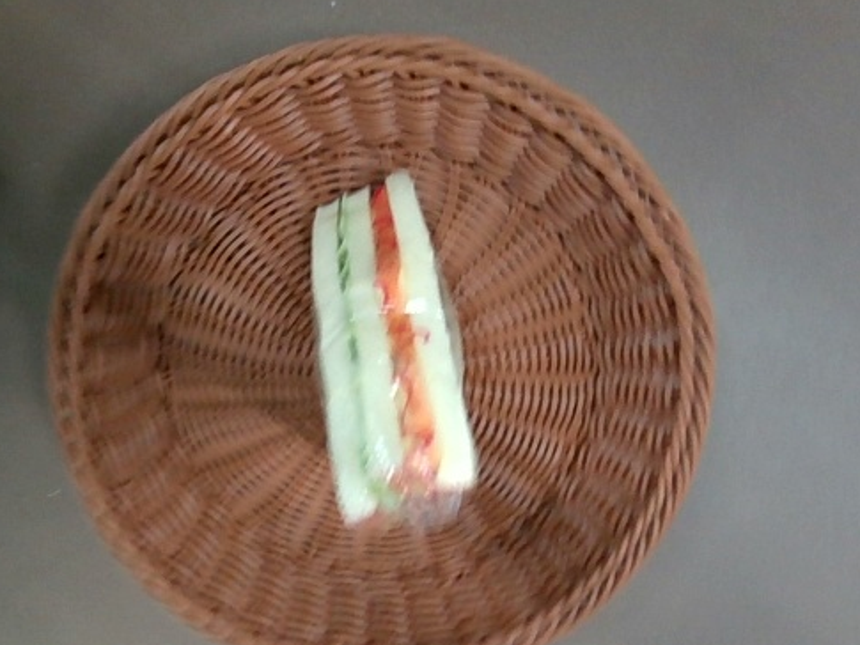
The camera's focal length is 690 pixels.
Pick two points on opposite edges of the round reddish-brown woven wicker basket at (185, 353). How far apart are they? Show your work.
Real size ≈ 28.9 cm
Edges: (52, 359), (711, 359)
Size in the image = 711 - 52 = 659 px
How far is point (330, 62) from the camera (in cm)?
27.3
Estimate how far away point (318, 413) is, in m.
0.348
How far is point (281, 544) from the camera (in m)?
0.369
